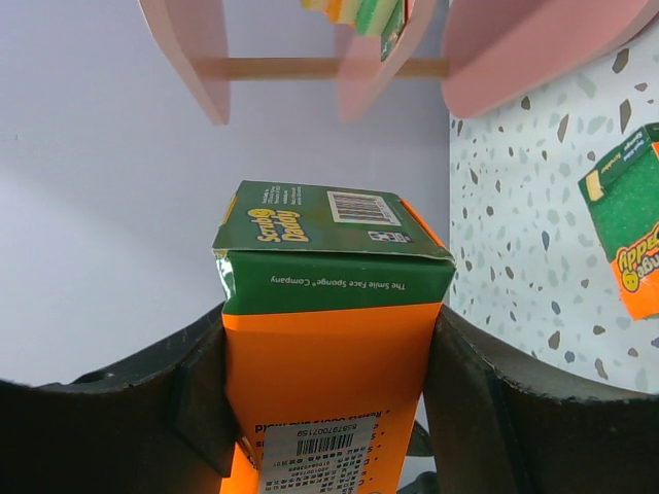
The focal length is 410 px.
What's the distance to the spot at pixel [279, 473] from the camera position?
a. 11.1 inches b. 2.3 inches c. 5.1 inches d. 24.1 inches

c.

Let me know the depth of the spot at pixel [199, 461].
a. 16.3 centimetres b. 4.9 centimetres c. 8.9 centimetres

c.

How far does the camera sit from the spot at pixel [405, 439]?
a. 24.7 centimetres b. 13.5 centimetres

b.

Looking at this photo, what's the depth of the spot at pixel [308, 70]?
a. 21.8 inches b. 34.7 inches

a.

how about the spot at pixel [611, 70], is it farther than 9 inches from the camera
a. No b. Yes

b.

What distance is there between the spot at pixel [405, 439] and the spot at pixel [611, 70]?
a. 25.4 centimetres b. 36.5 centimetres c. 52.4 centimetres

b.

